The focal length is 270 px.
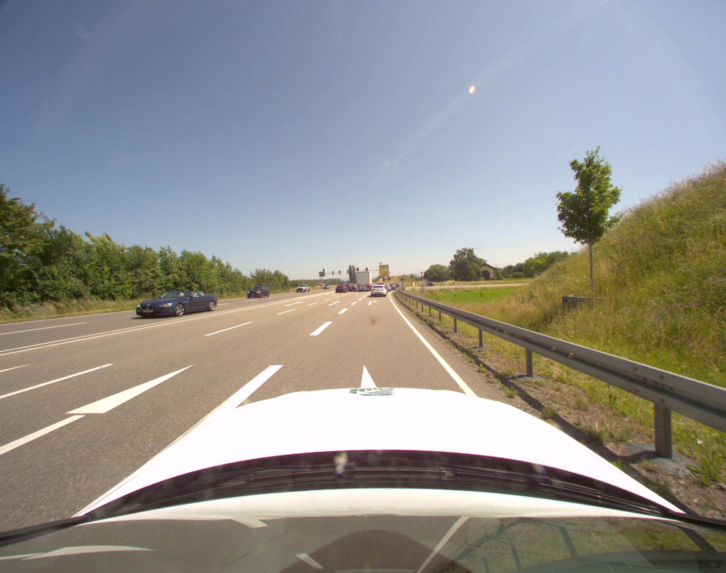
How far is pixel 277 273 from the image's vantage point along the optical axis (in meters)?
59.7

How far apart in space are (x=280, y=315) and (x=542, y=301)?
11.8m

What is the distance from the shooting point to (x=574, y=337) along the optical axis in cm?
573

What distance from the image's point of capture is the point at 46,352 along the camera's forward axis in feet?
21.7

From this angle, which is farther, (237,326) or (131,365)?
(237,326)

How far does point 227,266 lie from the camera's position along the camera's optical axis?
1595 inches

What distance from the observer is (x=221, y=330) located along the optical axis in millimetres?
9402

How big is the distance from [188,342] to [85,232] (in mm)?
27047

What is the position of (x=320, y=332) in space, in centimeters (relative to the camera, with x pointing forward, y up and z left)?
(876, -152, 153)

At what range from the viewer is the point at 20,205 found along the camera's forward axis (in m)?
14.9

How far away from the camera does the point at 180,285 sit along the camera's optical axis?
94.0 ft

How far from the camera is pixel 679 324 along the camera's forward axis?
5216mm

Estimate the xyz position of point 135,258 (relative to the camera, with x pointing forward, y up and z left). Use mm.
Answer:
(25318, 2431, 21667)

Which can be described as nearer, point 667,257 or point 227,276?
point 667,257

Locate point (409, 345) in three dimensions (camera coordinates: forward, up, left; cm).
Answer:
(665, -146, -101)

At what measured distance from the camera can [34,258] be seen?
17109 mm

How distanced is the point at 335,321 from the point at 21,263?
20.8m

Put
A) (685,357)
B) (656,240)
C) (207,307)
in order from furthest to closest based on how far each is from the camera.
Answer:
(207,307) → (656,240) → (685,357)

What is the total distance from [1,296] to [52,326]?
13229mm

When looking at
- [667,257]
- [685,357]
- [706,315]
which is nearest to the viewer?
[685,357]

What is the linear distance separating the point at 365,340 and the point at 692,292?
7.25 meters

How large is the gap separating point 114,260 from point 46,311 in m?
7.47

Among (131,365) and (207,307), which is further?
(207,307)
